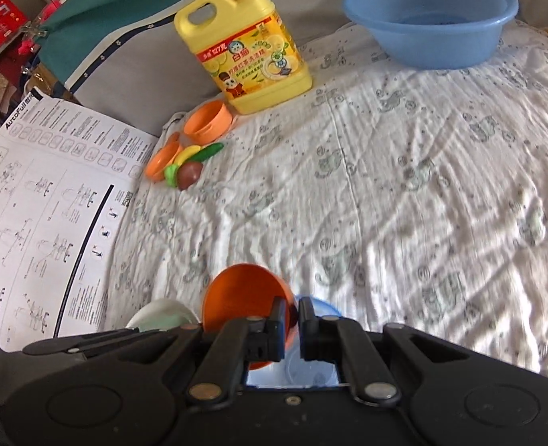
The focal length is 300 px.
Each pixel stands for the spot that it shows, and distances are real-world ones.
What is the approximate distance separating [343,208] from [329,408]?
26.8 centimetres

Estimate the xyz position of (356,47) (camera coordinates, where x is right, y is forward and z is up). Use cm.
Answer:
(13.8, 43.6, 30.4)

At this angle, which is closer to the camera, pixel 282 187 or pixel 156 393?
pixel 156 393

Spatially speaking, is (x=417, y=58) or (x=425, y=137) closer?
(x=425, y=137)

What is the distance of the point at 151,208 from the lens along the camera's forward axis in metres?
0.51

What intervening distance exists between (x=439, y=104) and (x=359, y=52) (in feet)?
0.64

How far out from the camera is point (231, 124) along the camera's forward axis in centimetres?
52.0

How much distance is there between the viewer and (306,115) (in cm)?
41.7

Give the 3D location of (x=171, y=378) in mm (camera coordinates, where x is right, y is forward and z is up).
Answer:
(-26, 63, -38)

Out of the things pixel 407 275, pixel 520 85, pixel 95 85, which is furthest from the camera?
pixel 95 85

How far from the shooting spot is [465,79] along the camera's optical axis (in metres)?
0.30

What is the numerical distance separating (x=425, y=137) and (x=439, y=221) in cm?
11.3

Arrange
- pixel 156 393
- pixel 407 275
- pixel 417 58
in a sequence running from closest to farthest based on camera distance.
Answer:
1. pixel 156 393
2. pixel 407 275
3. pixel 417 58

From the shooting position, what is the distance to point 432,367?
58 mm

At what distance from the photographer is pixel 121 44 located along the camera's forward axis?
1.755 feet

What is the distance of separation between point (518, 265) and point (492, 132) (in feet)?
0.52

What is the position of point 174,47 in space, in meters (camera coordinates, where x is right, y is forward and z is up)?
(-0.223, 0.550, 0.387)

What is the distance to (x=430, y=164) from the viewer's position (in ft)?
0.90

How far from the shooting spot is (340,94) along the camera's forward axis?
0.40m

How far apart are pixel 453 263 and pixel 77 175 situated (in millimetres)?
738

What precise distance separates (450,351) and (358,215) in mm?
232

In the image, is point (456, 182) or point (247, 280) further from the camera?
point (456, 182)

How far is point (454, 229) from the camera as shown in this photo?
0.23 metres
